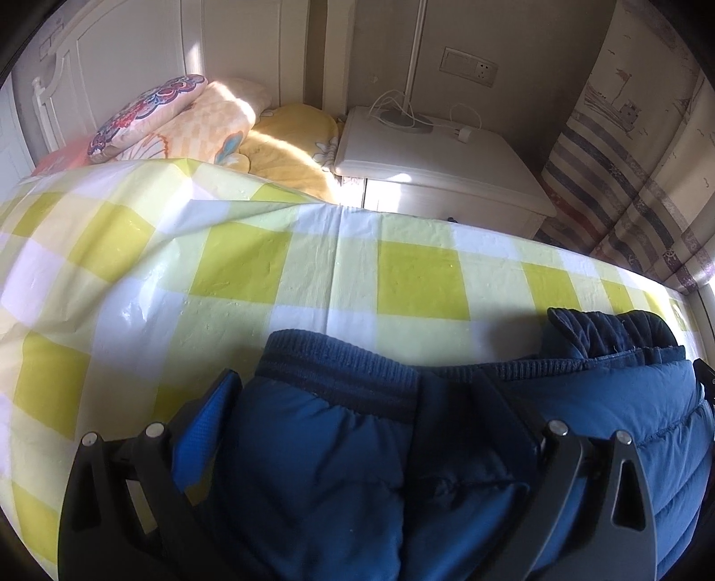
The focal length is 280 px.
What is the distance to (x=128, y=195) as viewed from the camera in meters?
0.147

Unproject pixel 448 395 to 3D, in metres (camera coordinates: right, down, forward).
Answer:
(0.039, 0.043, 0.107)

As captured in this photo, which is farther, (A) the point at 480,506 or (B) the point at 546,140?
(B) the point at 546,140

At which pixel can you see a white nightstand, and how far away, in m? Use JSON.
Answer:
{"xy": [438, 161], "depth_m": 0.535}

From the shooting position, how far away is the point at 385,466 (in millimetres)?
88

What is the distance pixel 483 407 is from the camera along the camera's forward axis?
0.309 feet

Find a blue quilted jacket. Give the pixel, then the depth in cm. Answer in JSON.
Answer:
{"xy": [313, 469], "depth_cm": 8.3}

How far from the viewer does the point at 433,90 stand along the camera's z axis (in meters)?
0.636

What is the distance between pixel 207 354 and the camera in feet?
0.421

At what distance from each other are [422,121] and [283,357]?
0.752 m

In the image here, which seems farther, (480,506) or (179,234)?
(179,234)

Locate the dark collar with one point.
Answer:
(603,331)

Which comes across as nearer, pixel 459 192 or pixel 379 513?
pixel 379 513

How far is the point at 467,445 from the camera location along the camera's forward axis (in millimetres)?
90

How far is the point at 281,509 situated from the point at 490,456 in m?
0.079

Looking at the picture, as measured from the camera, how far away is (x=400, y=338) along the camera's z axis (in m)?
0.146

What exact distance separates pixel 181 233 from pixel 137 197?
0.054m

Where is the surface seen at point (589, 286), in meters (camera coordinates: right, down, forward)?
(0.213, -0.007, 0.188)

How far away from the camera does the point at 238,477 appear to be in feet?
0.256

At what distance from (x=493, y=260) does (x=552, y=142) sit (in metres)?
0.932

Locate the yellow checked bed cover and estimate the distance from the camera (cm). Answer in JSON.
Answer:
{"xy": [224, 268], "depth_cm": 15.7}
